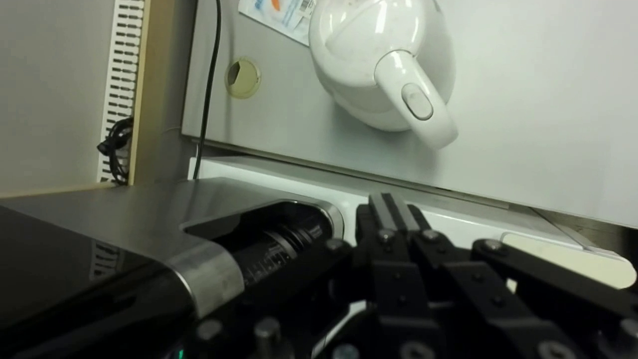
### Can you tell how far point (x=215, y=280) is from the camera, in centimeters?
about 20.2 cm

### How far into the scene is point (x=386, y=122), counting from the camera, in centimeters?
about 47.4 cm

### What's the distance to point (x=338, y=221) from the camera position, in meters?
about 0.405 m

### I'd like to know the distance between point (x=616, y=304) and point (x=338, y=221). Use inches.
about 12.4 in

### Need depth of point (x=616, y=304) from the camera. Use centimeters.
about 9.5 cm

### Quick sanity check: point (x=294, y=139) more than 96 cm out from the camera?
nope

